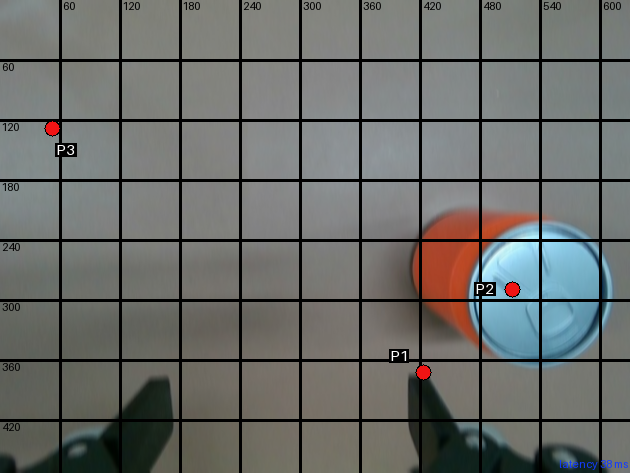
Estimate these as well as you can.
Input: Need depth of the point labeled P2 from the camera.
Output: approximately 45.1 centimetres
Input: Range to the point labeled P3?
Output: approximately 59.9 centimetres
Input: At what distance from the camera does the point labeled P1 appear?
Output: approximately 66.1 centimetres
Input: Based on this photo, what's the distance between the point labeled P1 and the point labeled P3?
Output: approximately 69.6 centimetres
